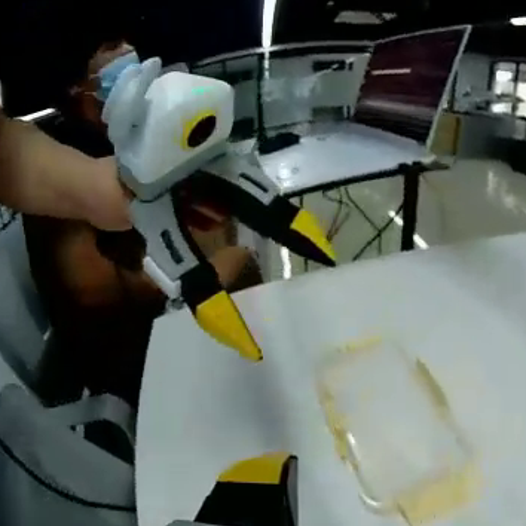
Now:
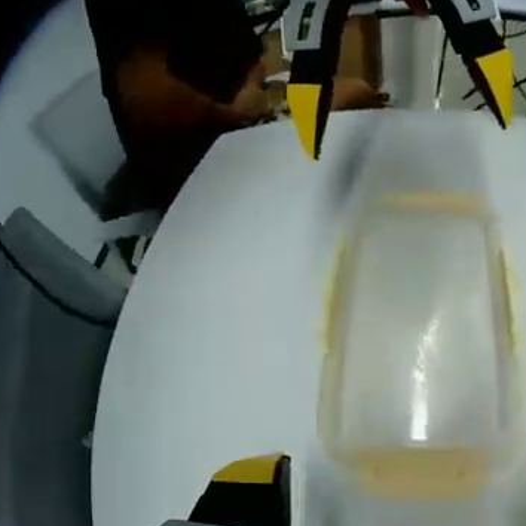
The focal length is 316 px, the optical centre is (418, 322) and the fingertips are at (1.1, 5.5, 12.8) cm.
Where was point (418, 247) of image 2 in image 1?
[366, 380]
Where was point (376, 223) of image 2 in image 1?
[331, 373]
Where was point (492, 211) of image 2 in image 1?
[399, 337]
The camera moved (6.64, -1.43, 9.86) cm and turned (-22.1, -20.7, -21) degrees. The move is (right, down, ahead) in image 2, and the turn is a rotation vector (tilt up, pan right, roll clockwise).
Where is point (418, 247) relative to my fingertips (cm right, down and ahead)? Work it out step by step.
Same point in image 1: (366, 380)
Lens distortion: small
Corrected for the turn = (366, 380) rotated by (22.1, 20.7, 21) degrees = (486, 257)
Parallax in x = 486 - 418 = 68 px
Pixels from centre = 486 - 418 = 68 px
Depth = (focal length * move right - pixels from centre * move ahead) / parallax = (316 * 6.64 - 68 * 9.86) / 68 = (2098.24 - 670.48) / 68 = 1427.76 / 68 = 21.0 cm
Right of the camera = (x - centre x) * depth / focal length = (418 - 418) * 21.0 / 316 = 0.0 cm
Down from the camera = (y - centre y) * depth / focal length = (247 - 322) * 21.0 / 316 = -5.0 cm
From the fingertips = (right, down, depth) - fingertips = (0.0, -5.0, 21.0) - (1.1, 5.5, 12.8) = (-1.1, -10.5, 8.2) cm
Between the fingers? no
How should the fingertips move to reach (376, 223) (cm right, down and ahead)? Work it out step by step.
Same point in image 1: (331, 373)
Lens distortion: small
Corrected for the turn = (331, 373) rotated by (22.1, 20.7, 21) degrees = (456, 238)
Parallax in x = 456 - 376 = 80 px
Pixels from centre = 456 - 418 = 38 px
Depth = (focal length * move right - pixels from centre * move ahead) / parallax = (316 * 6.64 - 38 * 9.86) / 80 = (2098.24 - 374.68) / 80 = 1723.56 / 80 = 21.5 cm
Right of the camera: about -3.0 cm
Down from the camera: about -7.0 cm
From the fingertips = (right, down, depth) - fingertips = (-3.0, -7.0, 21.5) - (1.1, 5.5, 12.8) = (-4.1, -12.5, 8.7) cm
Between the fingers? no
